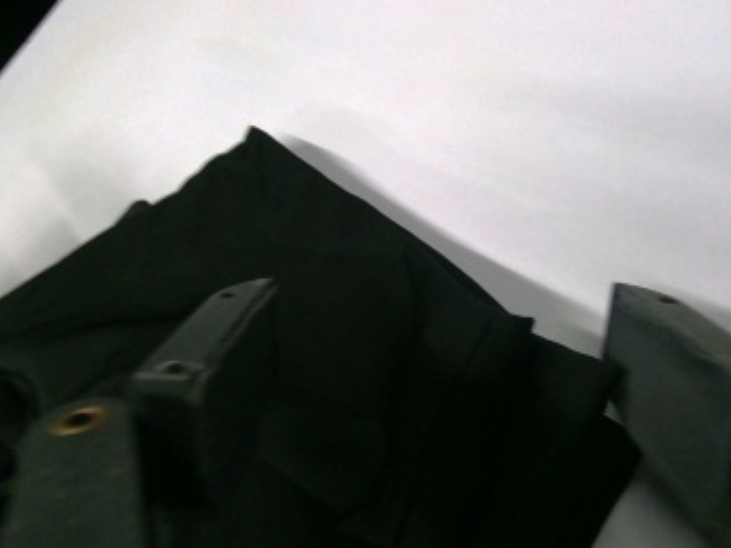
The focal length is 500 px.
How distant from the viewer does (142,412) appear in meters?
0.064

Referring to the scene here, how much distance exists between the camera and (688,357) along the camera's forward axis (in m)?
0.067

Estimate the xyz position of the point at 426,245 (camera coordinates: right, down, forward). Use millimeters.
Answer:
(17, -8, 139)

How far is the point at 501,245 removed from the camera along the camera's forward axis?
0.426 feet

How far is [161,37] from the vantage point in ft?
1.027

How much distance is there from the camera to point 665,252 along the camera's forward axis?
10.7 cm

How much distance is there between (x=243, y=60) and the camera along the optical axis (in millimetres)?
248

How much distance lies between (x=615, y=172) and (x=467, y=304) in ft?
0.174

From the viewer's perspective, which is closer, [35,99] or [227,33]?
[227,33]

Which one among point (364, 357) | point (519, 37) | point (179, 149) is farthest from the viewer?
point (179, 149)

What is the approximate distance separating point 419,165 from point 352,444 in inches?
3.51

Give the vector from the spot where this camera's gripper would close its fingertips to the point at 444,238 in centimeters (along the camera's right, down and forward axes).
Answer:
(0.8, -1.6, 2.7)

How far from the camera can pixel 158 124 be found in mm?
265

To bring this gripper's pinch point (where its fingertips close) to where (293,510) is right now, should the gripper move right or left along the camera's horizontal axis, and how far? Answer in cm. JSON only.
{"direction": "left", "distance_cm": 3.0}

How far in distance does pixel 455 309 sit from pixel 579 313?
28mm

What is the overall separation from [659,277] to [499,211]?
44mm

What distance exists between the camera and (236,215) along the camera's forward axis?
18.0 cm

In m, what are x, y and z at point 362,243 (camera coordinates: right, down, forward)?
(-0.001, -0.009, 0.148)

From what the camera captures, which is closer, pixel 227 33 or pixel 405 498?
pixel 405 498

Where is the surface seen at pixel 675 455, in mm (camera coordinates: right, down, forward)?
(45, 26, 69)

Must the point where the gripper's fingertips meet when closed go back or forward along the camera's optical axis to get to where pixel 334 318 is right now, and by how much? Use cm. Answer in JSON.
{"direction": "forward", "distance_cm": 2.5}

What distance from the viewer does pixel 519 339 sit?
0.096 metres

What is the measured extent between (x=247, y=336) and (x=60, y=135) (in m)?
0.325

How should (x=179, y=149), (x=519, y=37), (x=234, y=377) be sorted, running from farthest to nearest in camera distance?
(x=179, y=149) > (x=519, y=37) > (x=234, y=377)

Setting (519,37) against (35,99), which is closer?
(519,37)

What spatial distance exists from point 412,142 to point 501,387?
96mm

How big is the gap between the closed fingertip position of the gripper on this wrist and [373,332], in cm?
1.9
